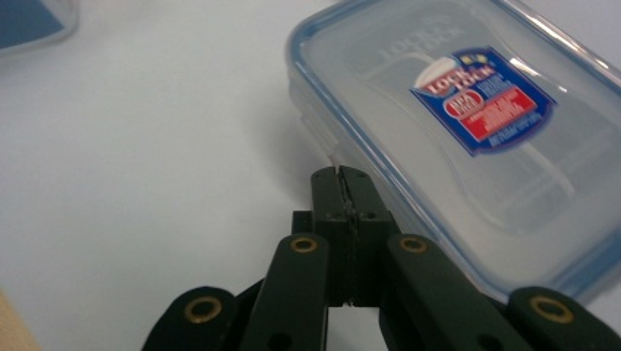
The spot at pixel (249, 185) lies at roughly 6.0in from the camera.
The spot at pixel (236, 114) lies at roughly 6.7in from the camera.
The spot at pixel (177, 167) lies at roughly 6.2in from the camera.
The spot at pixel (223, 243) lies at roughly 5.6in from the camera.
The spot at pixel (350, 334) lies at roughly 4.9in from the camera.
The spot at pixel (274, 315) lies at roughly 2.0in from the camera.
